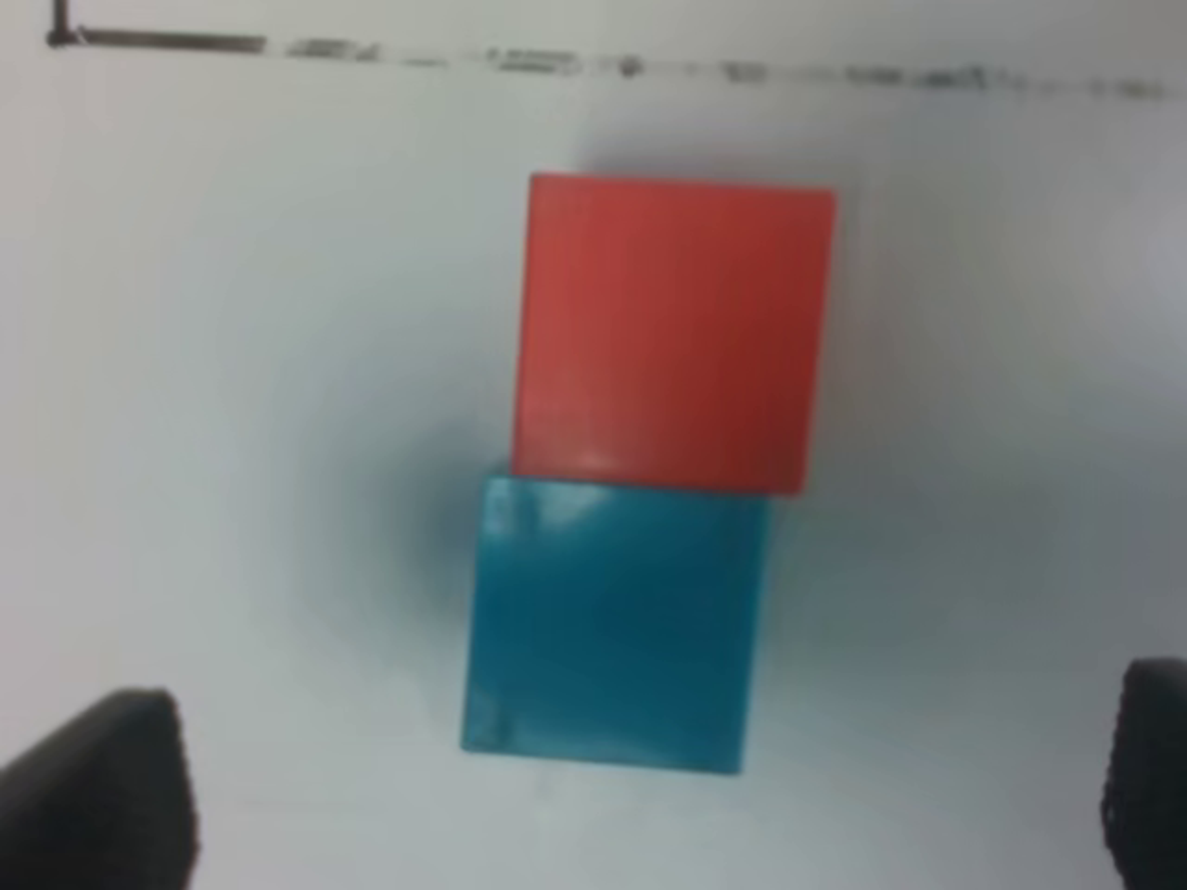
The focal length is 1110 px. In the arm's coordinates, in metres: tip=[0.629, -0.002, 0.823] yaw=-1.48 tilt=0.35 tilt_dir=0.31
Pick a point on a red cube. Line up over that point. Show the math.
Red cube: at (668, 332)
Going straight down, the gripper lands at: (651, 600)
Error right in the image ≈ 0.003 m
Error up in the image ≈ 0.046 m
Image right, in the arm's axes = (cos(yaw), sin(yaw)) = (cos(-1.48), sin(-1.48)) = (0.091, -0.996)
Image up, in the arm's axes = (-sin(yaw), cos(yaw)) = (0.996, 0.091)
Move = error right × image right + error up × image up = 0.003 × (0.091, -0.996) + 0.046 × (0.996, 0.091) = (0.046, 0.001) m
Goal = tip + move = (0.629, -0.002) + (0.046, 0.001) = (0.675, -0.001) m
Length of the move = √(0.046² + 0.001²) = 0.046 m
Lined up before the move (within 0.02 m)? 0.046 ≥ 0.02, so no
